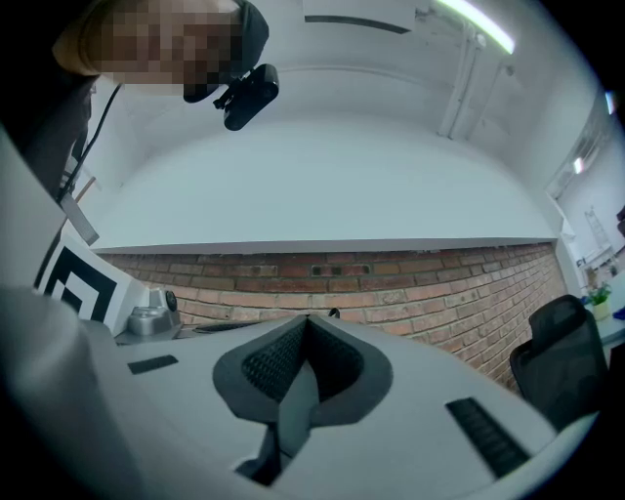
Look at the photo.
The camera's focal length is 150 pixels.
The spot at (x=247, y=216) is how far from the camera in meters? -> 0.530 m
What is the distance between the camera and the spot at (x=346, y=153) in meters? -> 0.730 m
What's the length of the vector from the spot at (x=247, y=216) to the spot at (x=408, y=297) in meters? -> 0.682 m
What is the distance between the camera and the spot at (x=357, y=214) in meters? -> 0.508 m
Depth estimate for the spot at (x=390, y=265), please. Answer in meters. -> 0.547 m
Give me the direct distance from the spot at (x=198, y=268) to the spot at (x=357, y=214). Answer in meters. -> 0.715 m
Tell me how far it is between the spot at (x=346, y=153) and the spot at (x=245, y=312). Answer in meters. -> 0.902 m
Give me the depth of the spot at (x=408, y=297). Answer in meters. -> 0.479 m
